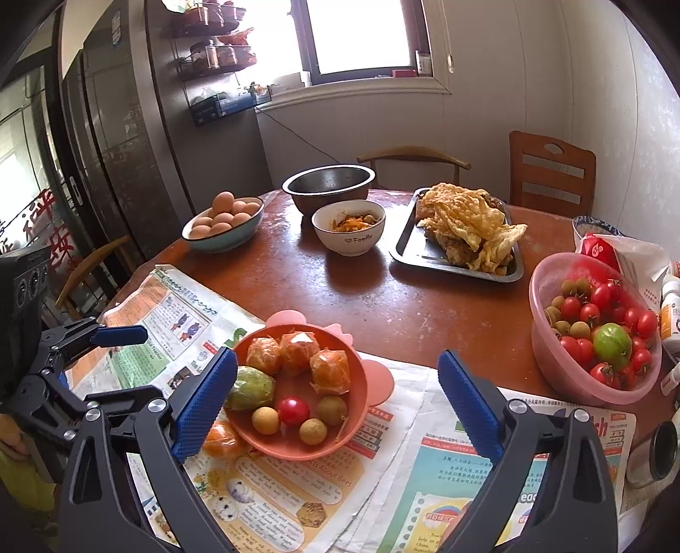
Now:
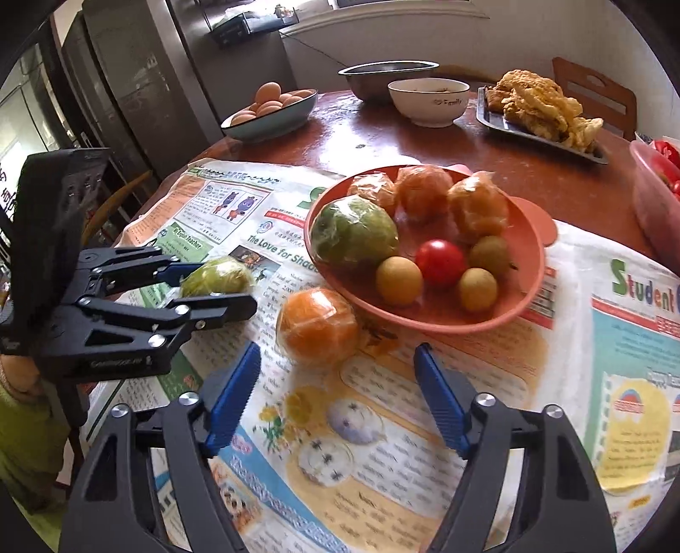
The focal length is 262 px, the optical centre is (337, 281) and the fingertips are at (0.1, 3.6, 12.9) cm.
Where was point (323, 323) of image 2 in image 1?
[217, 443]
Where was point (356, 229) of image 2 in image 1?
[236, 395]
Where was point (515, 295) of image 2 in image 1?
[339, 437]
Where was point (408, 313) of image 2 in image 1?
[272, 440]
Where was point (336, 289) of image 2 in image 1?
[229, 422]
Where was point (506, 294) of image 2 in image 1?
[335, 435]
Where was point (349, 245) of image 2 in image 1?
[233, 402]
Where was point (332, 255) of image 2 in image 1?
[225, 405]
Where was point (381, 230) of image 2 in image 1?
[254, 393]
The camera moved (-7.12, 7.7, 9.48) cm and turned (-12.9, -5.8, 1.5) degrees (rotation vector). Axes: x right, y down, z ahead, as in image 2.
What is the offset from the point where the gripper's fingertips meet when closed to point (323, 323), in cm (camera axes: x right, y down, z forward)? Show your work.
Match in image 1: (217, 443)
Lens distortion: too large to triangulate
Depth by eye ≈ 11.0 cm
Right of the camera = (x - centre x) × depth / focal length = (323 - 337) × 11.0 / 262 = -0.6 cm
Down from the camera = (y - centre y) × depth / focal length = (323 - 281) × 11.0 / 262 = 1.8 cm
Offset = (right, down, depth) - fingertips = (-0.6, 1.8, 11.0) - (0.1, 3.6, 12.9) = (-0.7, -1.8, -1.9) cm
Would the fingertips close on that exact spot? no
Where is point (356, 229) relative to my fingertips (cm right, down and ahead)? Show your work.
Match in image 1: (236, 395)
Lens distortion: too large to triangulate
Depth by eye ≈ 12.6 cm
Right of the camera = (x - centre x) × depth / focal length = (356 - 337) × 12.6 / 262 = 0.9 cm
Down from the camera = (y - centre y) × depth / focal length = (229 - 281) × 12.6 / 262 = -2.5 cm
Offset = (right, down, depth) - fingertips = (0.9, -2.5, 12.6) - (0.1, 3.6, 12.9) = (0.8, -6.1, -0.3) cm
Would the fingertips close on that exact spot? no
